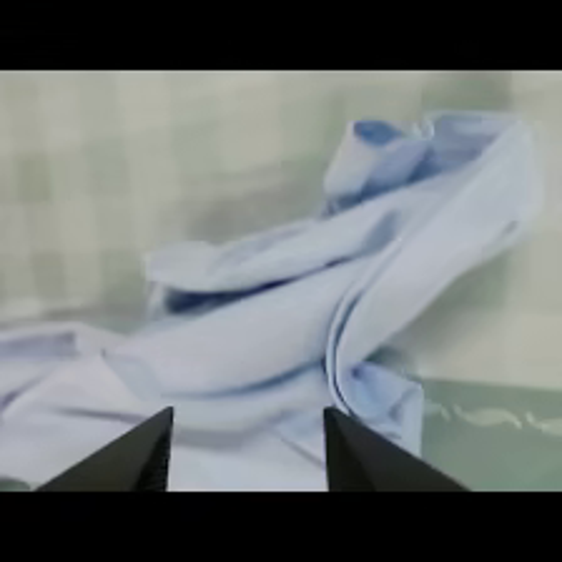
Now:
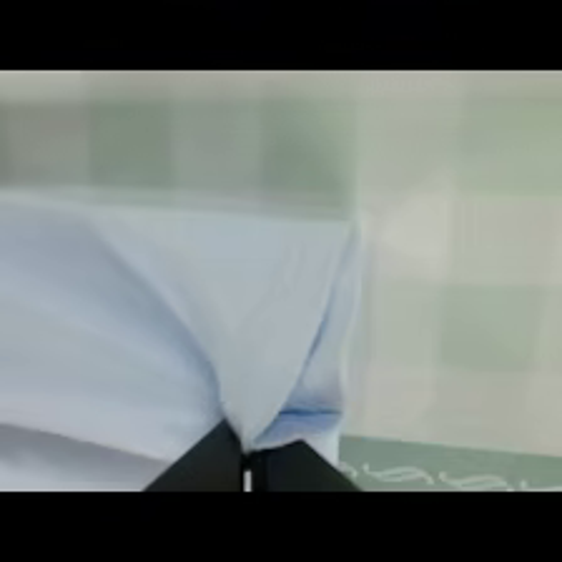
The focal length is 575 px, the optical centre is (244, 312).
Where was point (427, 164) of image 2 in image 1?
out of view
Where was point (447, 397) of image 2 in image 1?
out of view
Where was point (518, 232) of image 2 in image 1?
out of view
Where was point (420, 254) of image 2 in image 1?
out of view
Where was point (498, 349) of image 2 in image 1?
out of view
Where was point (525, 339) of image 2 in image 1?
out of view
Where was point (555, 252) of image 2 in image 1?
out of view
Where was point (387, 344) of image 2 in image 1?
[556, 281]
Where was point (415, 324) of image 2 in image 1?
out of view
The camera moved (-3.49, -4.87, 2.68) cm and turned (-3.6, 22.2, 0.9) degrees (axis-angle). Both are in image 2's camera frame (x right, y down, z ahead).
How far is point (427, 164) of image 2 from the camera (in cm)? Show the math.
Same point in image 1: out of view, so can't triangulate
Estimated depth ≈ 24.3 cm
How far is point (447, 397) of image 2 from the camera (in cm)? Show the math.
Same point in image 1: out of view, so can't triangulate
Estimated depth ≈ 27.0 cm
